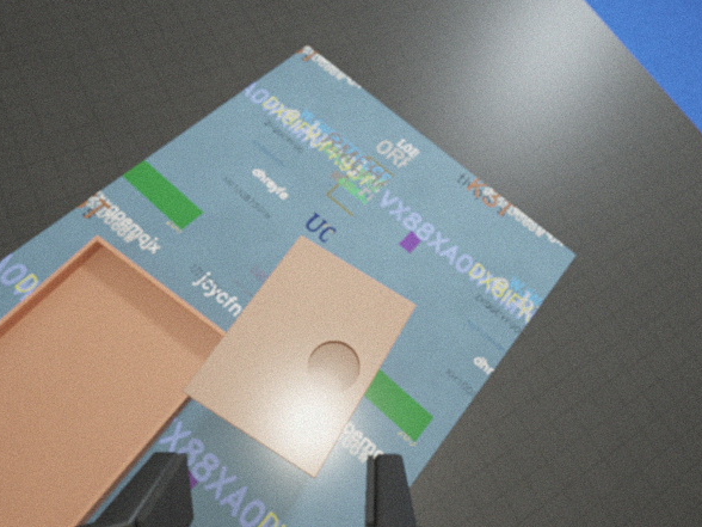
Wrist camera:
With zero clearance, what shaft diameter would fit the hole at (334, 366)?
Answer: 2.2 cm
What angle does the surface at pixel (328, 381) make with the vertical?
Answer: 90°
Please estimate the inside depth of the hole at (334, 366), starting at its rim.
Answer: 0.6 cm
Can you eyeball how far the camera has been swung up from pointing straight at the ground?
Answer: 23°
